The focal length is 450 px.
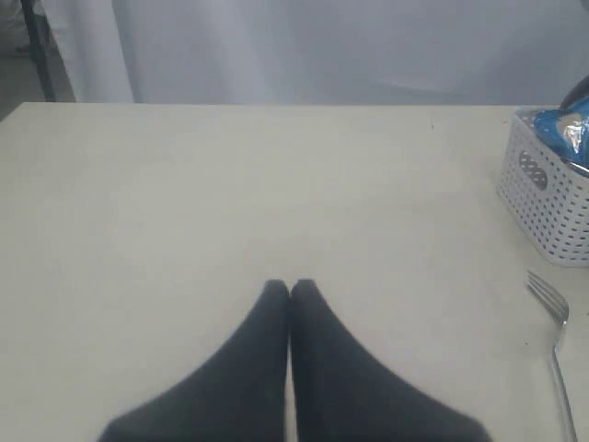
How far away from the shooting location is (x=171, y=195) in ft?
1.616

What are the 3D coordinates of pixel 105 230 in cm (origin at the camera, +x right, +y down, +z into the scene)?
(-18.1, 2.9, 44.1)

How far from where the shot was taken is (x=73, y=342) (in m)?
0.334

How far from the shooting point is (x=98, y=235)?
43.6cm

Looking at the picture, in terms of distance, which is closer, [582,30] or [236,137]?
[236,137]

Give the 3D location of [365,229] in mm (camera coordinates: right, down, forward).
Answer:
(72, 29, 448)

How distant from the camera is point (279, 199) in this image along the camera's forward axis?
0.491 m

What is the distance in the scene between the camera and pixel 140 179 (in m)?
0.520

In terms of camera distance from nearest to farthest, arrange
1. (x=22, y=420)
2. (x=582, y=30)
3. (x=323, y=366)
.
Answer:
(x=323, y=366)
(x=22, y=420)
(x=582, y=30)

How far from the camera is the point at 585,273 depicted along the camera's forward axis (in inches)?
15.82

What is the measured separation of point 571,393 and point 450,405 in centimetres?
8.4

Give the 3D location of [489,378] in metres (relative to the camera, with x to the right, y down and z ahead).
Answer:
(0.134, 0.121, 0.314)

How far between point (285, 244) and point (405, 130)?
11.93 inches

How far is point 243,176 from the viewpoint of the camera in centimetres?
52.9

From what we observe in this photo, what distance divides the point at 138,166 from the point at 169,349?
278 mm

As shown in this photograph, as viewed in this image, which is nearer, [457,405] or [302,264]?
[457,405]

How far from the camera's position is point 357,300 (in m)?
0.370

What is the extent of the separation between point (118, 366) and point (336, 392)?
0.972 ft

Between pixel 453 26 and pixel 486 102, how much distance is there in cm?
16.5

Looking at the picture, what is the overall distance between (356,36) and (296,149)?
0.919 ft

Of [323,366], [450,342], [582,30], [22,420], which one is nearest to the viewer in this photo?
[323,366]

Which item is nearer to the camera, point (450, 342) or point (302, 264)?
point (450, 342)

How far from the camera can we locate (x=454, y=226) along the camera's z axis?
0.453 m
